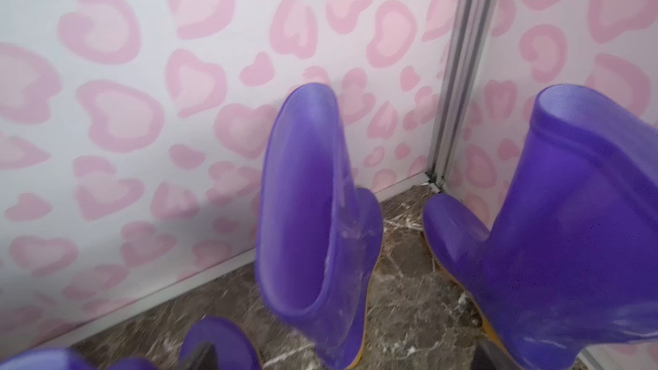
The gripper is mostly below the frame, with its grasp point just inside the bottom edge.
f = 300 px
In the gripper's forward direction, the gap from the tips to the corner purple boot located at (628, 248) measures 0.084 meters.
Relative to the jaws, the side-to-side position of the corner purple boot located at (628, 248) is 0.170 meters to the right.
